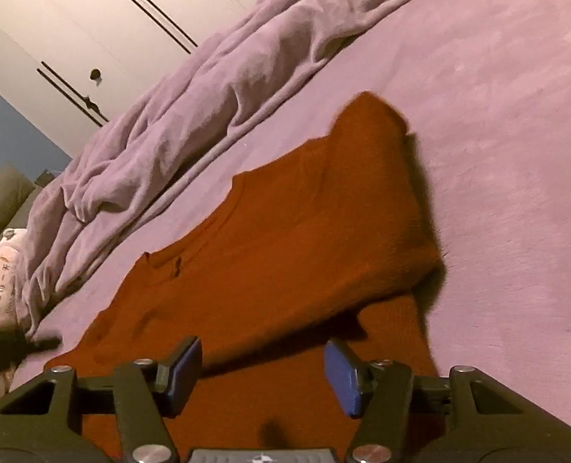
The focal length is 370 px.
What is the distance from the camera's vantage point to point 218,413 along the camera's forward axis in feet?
0.58

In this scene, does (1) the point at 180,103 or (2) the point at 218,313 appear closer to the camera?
(2) the point at 218,313

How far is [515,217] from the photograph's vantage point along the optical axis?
0.16m

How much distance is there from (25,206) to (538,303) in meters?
2.08

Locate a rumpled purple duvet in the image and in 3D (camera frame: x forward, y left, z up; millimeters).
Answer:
(257,70), at (552, 42, 256)

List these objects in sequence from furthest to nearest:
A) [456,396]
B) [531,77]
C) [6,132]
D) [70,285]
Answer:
[6,132] → [70,285] → [531,77] → [456,396]

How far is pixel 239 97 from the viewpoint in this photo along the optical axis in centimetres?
56.4

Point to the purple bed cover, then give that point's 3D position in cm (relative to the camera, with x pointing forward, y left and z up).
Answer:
[532, 120], at (18.6, -15.3, 7.1)

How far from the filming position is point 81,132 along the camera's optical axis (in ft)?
7.32

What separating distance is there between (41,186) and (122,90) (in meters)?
0.78

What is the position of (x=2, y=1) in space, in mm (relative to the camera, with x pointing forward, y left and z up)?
(1541, 1797, 1572)

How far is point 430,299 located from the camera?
0.17m

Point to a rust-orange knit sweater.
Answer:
[306,245]

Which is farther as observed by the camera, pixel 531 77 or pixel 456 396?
pixel 531 77

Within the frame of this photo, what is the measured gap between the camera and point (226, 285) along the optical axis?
0.27 metres

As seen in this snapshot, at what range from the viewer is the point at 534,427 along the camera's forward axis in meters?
0.05

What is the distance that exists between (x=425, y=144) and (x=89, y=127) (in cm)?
251.2

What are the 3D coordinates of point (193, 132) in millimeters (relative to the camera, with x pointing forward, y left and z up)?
(596, 151, 167)

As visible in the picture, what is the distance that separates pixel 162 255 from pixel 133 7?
2015 mm

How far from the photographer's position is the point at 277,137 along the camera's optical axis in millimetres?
463
